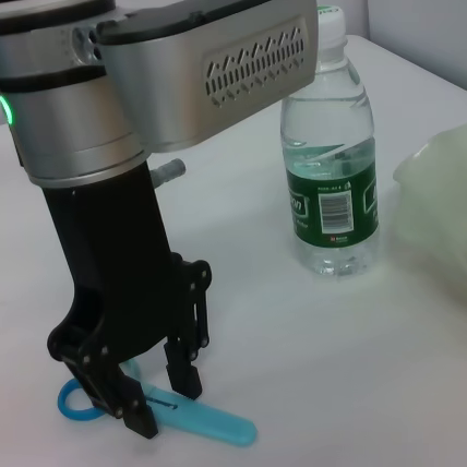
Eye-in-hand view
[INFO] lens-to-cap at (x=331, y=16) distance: 380 mm
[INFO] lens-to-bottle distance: 408 mm
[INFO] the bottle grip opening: 57 mm
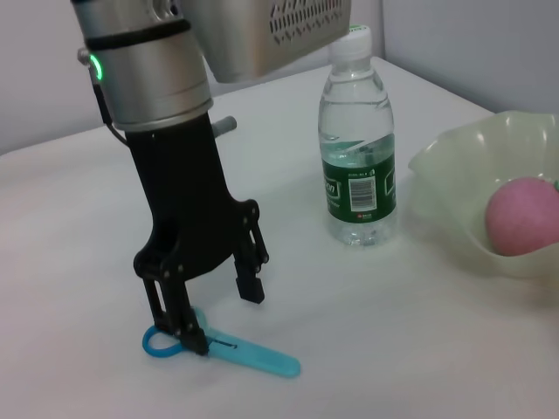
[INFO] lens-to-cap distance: 375 mm
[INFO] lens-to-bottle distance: 400 mm
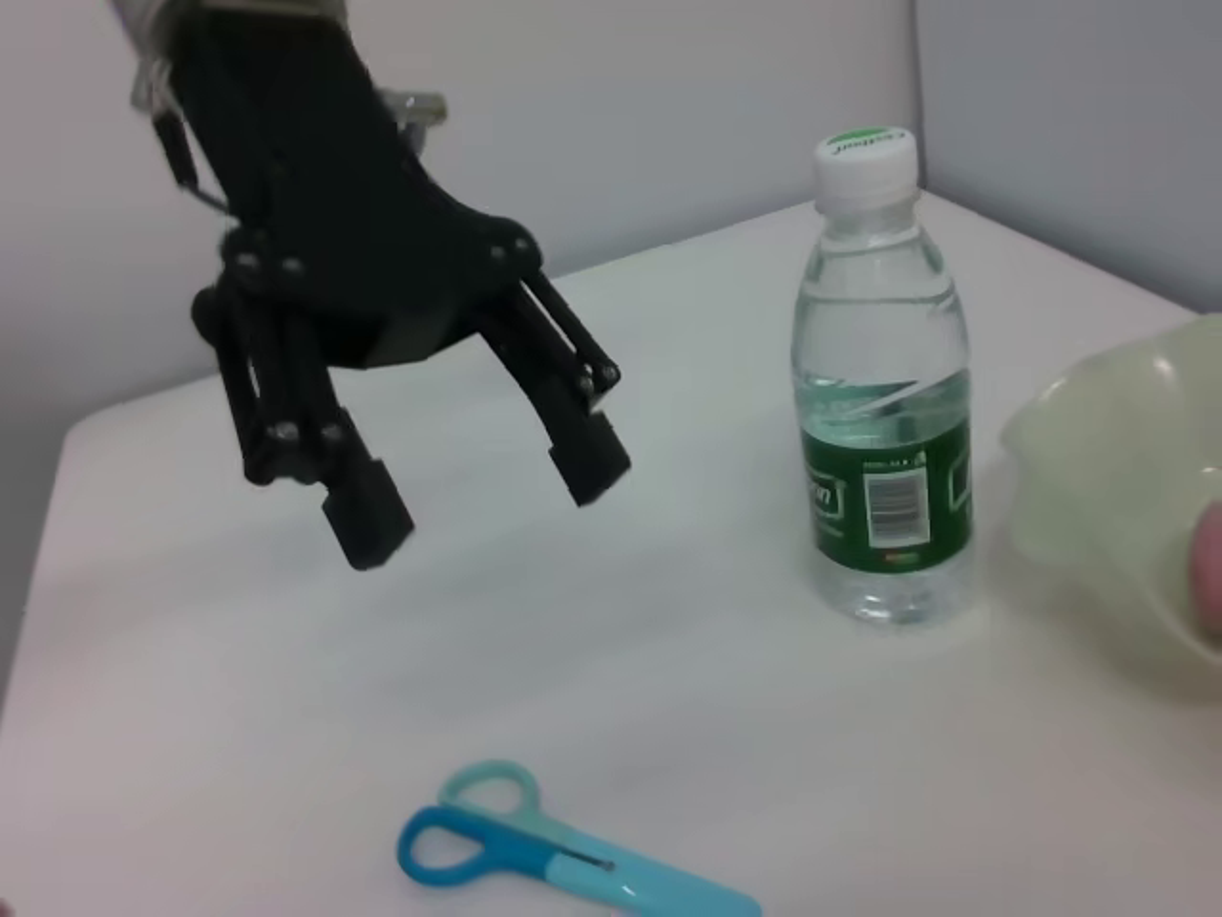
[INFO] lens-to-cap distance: 358 mm
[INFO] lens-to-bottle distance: 381 mm
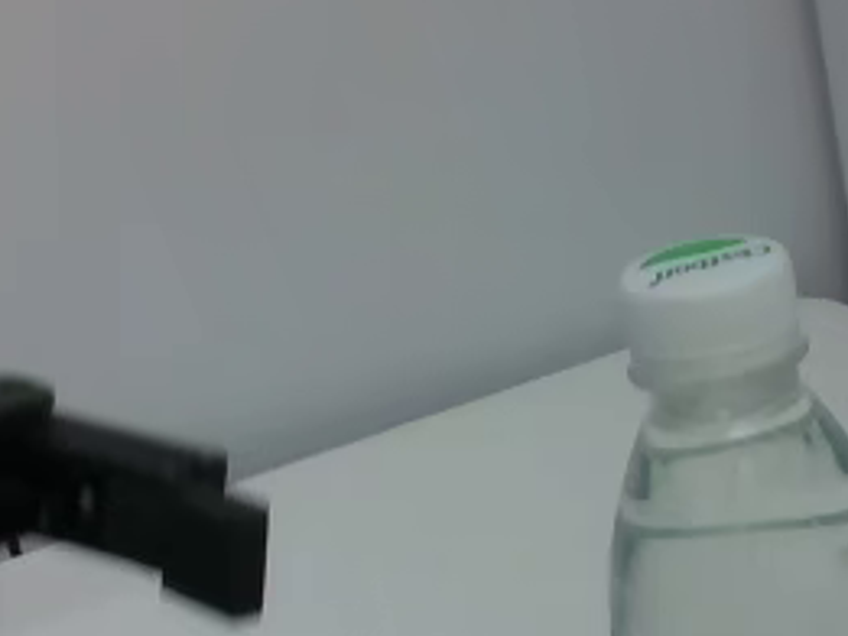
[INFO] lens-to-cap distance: 343 mm
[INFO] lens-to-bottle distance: 362 mm
